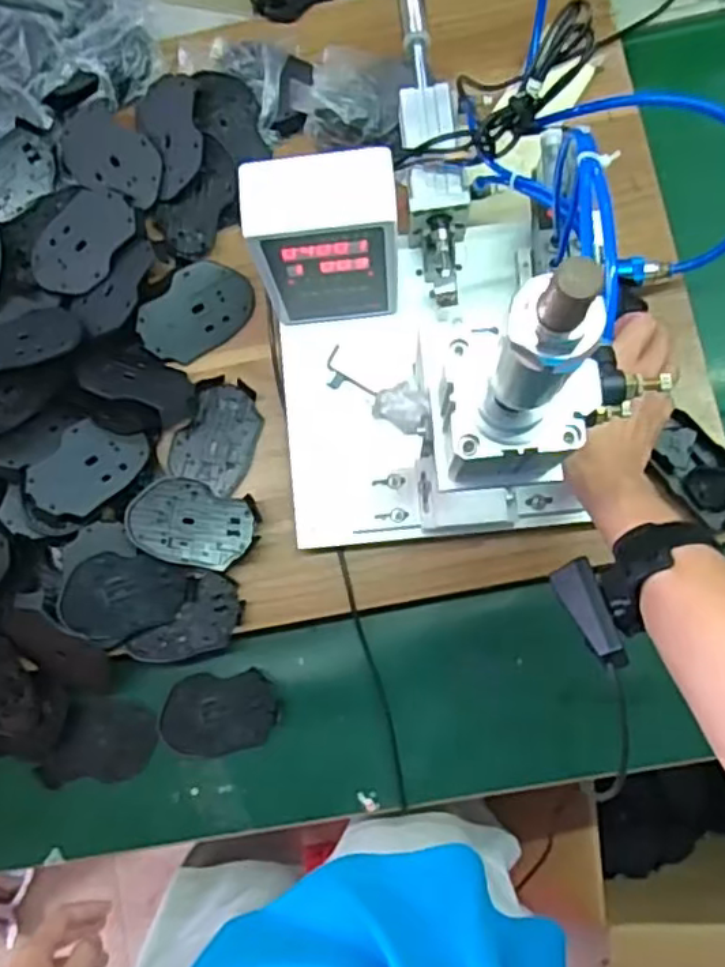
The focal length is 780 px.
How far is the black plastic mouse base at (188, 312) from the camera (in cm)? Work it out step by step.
Opposite edges: (153, 355), (238, 271)
Real size ≈ 11.3 cm
Size in the image = √((238 - 153)² + (355 - 271)²) = 120 px
Depth = focal length × real size / size in the image = 780 × 11.3 / 120 = 73.5 cm
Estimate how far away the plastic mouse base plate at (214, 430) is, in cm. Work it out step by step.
Opposite edges: (241, 381), (198, 482)
Real size ≈ 10.2 cm
Size in the image = √((241 - 198)² + (482 - 381)²) = 110 px
Depth = focal length × real size / size in the image = 780 × 10.2 / 110 = 72.3 cm
